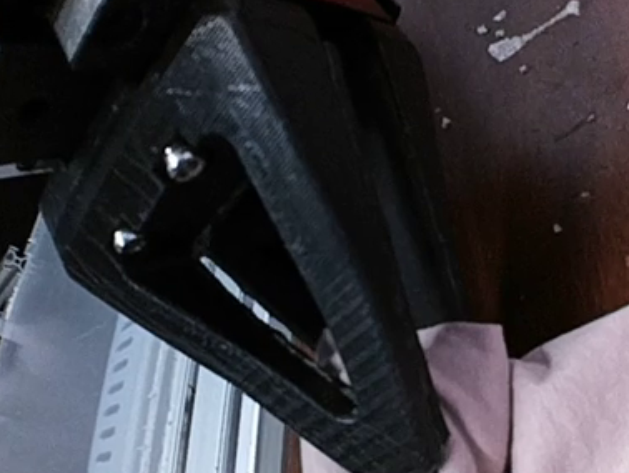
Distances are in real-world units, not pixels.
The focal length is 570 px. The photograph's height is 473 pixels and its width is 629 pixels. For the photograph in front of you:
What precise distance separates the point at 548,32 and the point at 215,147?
111 millimetres

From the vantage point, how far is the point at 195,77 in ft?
0.27

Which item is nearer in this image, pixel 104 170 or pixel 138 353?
pixel 104 170

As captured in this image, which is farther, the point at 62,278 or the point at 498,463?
the point at 62,278

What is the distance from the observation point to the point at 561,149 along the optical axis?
12.5 centimetres

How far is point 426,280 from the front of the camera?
11.1cm

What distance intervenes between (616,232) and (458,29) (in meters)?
0.10

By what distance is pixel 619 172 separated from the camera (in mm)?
110

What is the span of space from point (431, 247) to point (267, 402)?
4.5 cm

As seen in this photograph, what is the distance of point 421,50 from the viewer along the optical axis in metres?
0.19

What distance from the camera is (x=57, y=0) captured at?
0.259 feet

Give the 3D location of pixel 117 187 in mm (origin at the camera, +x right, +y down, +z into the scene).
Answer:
(-34, -9, 94)

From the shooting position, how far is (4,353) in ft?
1.69

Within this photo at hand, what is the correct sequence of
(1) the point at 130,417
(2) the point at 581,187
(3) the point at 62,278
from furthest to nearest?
(3) the point at 62,278, (1) the point at 130,417, (2) the point at 581,187

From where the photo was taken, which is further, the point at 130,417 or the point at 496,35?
the point at 130,417

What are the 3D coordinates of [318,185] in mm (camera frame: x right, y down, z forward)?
(1, -7, 79)

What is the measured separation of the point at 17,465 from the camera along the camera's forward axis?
334mm

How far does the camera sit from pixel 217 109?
0.08 meters

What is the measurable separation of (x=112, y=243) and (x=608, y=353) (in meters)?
0.09

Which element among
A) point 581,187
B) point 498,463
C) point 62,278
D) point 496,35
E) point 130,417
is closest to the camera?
point 498,463

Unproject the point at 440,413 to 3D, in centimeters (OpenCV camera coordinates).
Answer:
(2.0, 2.8, 8.6)

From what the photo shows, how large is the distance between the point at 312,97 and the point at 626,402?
0.232 ft
